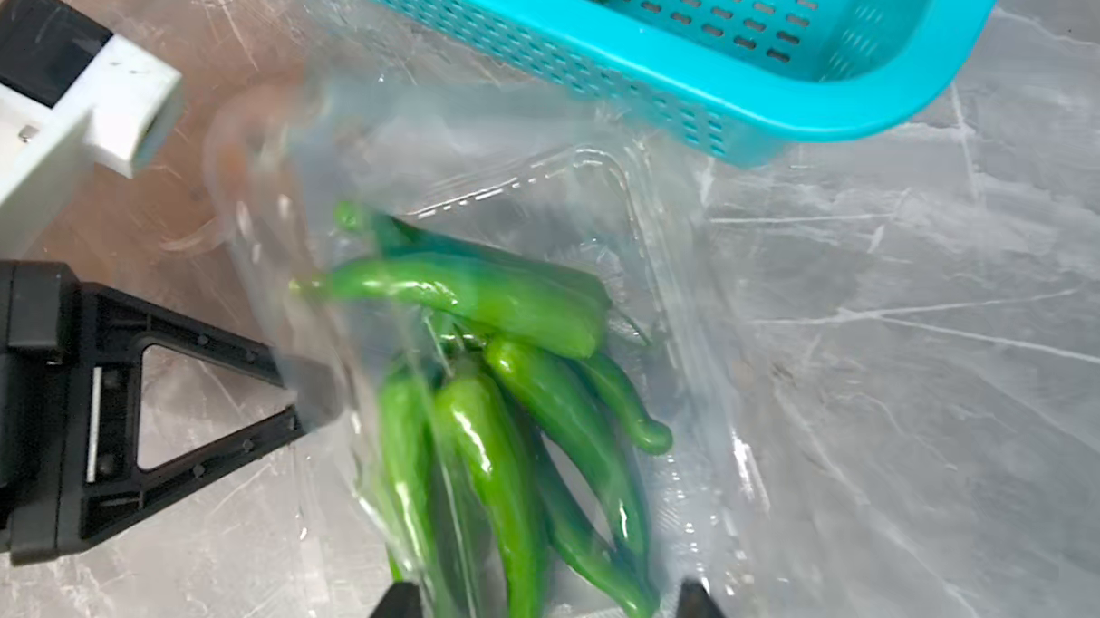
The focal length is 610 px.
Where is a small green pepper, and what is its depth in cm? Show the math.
Location: (532, 373)
Opposite edges: (507, 335), (648, 531)
Size in the image = √((648 − 507)² + (531 − 335)²) = 241 px
Actual size ≈ 8.0 cm
Depth = focal length × actual size / size in the image = 610 × 8.0 / 241 = 20.2 cm
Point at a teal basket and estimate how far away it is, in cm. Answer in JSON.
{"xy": [792, 22], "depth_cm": 26.3}
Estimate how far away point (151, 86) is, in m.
0.19
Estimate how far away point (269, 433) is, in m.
0.20
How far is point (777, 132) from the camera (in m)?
0.15
